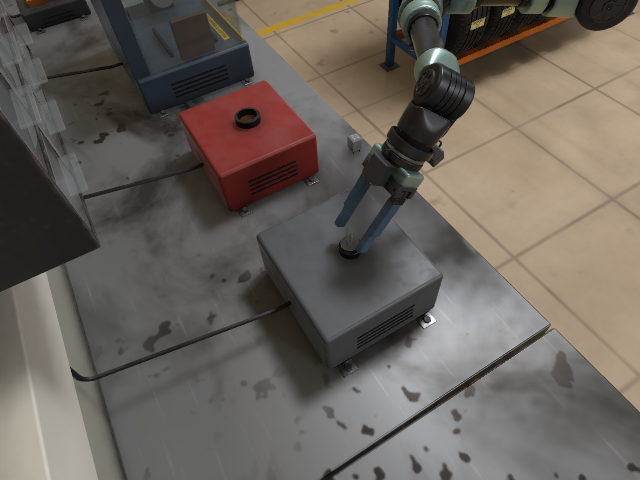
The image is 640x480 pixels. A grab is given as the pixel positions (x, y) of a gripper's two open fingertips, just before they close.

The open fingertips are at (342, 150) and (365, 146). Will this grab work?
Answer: Yes

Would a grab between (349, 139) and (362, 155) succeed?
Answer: Yes

